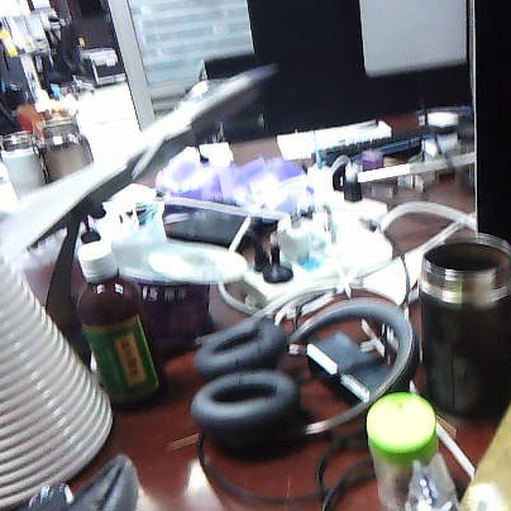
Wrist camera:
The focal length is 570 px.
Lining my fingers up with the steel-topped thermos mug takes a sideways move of 5 inches right.
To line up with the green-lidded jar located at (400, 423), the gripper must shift right.
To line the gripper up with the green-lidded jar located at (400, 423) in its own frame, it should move 2 inches right and 10 inches down.
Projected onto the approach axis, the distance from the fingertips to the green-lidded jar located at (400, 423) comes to 9 inches.
